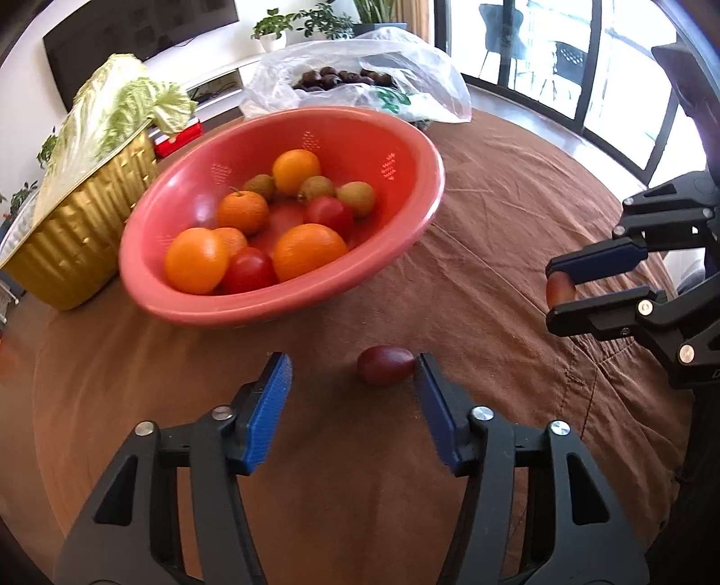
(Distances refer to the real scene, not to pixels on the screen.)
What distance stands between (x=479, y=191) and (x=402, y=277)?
11.2 centimetres

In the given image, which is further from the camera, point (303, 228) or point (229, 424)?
point (303, 228)

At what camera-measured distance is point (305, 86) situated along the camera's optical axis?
0.990ft

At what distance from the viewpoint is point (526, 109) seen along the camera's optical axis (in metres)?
1.507

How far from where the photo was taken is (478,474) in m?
0.052

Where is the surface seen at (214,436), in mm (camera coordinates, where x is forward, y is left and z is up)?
(63, 39, -42)

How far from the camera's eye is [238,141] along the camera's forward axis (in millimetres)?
192

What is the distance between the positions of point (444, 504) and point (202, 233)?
172 millimetres

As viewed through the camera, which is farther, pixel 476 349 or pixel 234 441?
pixel 476 349

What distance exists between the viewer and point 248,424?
70 millimetres

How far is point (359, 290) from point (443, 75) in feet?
1.019

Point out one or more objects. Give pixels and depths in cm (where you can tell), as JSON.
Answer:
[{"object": "napa cabbage", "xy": [113, 113]}, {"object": "dark red oval fruit", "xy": [386, 364], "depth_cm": 11.7}, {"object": "lighter red oval fruit", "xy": [560, 290], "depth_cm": 10.5}, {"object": "red plastic bowl", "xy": [405, 234], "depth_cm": 10.0}, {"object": "gold foil tray", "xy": [80, 238]}]

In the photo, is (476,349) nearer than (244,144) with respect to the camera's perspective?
Yes

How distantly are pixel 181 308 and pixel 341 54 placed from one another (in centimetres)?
32.7

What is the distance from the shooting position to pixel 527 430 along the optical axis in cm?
6.6

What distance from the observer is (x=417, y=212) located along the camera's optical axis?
0.106m

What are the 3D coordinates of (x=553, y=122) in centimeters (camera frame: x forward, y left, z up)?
(138.8, -151.6, 124.8)

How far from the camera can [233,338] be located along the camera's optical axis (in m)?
0.145
